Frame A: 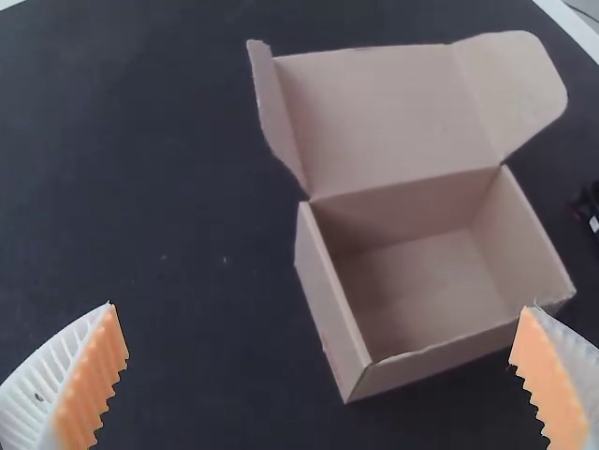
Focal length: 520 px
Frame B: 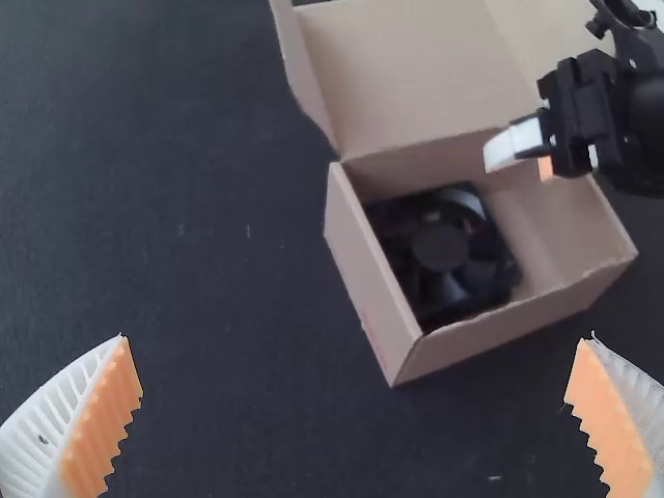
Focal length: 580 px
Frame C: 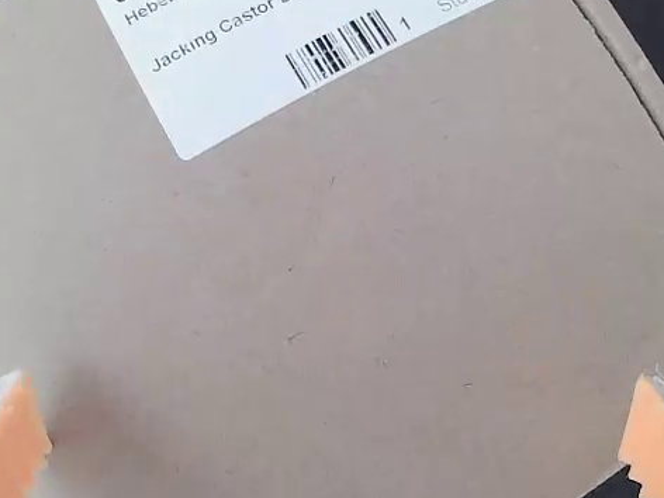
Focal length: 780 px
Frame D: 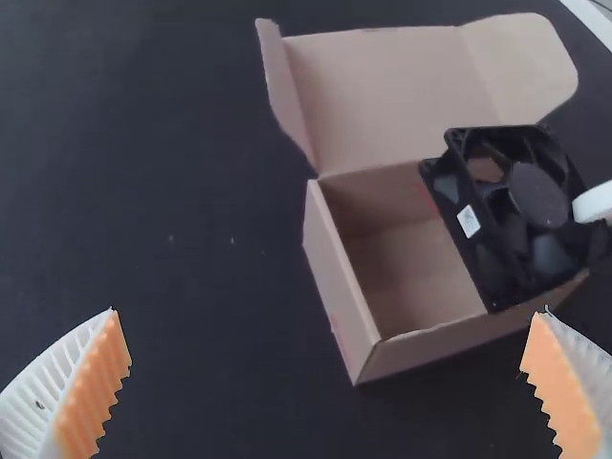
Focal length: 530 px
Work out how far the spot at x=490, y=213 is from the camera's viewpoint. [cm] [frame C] Maybe 12.4 centimeters.
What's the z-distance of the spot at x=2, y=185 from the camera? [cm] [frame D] About 43.5 centimeters from the camera.
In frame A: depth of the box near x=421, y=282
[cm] Somewhere near 43.4 centimeters.
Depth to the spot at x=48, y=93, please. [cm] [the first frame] Depth: 52.6 centimeters.
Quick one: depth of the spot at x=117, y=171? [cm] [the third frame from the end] 44.4 centimeters or so.
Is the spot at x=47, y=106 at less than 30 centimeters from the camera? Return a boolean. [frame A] False
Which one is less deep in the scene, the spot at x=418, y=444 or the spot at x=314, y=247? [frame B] Pretty sure it's the spot at x=418, y=444.
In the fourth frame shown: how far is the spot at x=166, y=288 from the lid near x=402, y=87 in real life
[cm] Somewhere around 24.4 centimeters.
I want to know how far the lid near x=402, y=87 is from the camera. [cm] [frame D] About 39.6 centimeters.
